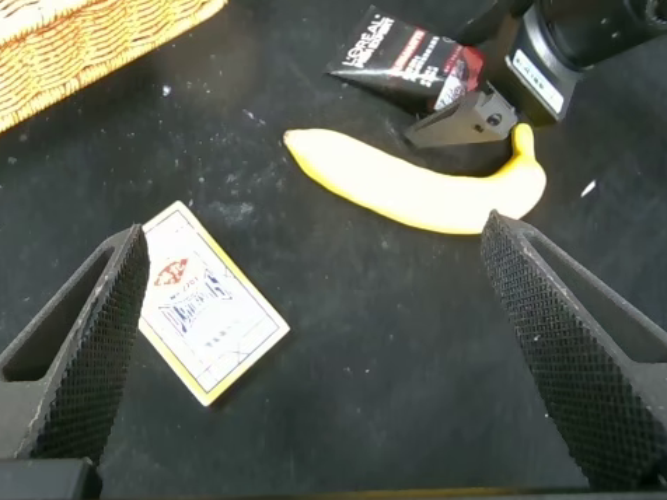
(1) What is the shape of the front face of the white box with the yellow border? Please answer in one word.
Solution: Rectangular
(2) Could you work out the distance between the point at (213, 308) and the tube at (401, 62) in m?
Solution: 0.210 meters
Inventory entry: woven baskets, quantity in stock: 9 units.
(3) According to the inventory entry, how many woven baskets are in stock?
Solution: The inventory entry states that 9 units are in stock.
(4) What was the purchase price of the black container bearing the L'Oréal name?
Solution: The price of the black container cannot be determined from the photo.
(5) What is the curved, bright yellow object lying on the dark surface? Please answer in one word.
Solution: Banana
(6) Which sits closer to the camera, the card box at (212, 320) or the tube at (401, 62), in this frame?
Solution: the card box
